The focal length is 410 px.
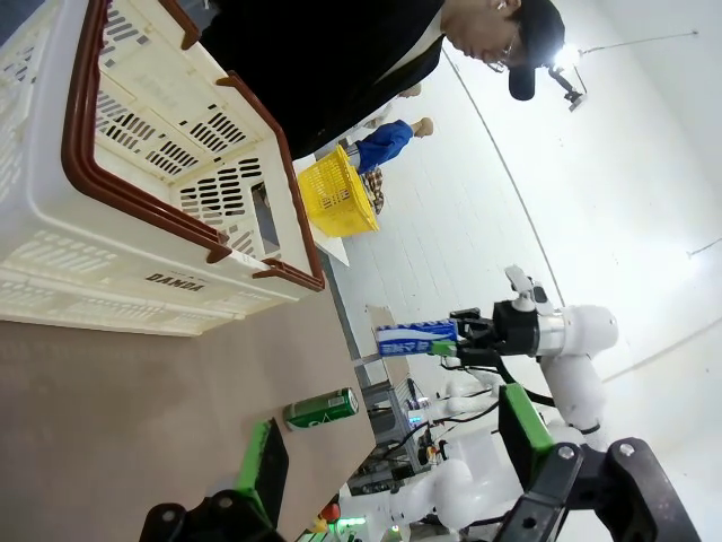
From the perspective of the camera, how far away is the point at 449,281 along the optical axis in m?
4.87

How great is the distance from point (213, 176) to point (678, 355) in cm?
505.6

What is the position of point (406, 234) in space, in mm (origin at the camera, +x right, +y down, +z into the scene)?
(479, -738, 5126)

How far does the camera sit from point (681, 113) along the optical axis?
3760 millimetres

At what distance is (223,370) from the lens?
574mm

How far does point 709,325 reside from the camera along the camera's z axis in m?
3.59

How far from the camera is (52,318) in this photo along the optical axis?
0.932 ft

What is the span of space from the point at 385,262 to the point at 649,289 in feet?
10.83

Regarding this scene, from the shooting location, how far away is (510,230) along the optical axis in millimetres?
4687

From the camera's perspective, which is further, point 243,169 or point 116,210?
point 243,169

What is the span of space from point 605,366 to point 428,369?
2092 mm

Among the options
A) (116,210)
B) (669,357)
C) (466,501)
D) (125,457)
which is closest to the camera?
(116,210)

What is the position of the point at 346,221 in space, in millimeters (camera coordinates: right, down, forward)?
(-90, -287, 1638)

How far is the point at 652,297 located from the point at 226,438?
4892mm

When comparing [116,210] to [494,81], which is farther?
[494,81]

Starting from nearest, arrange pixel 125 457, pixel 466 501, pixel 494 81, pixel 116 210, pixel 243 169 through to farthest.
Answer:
1. pixel 116 210
2. pixel 125 457
3. pixel 243 169
4. pixel 466 501
5. pixel 494 81

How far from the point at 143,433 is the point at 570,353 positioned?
24.90 inches

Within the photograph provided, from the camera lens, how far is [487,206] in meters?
4.81

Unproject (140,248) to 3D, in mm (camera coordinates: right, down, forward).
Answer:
(-145, -27, 230)

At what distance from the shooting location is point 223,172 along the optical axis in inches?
21.88

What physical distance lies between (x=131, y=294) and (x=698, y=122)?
5943mm

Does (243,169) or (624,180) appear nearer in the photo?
(243,169)

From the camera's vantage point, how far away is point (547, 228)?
177.95 inches
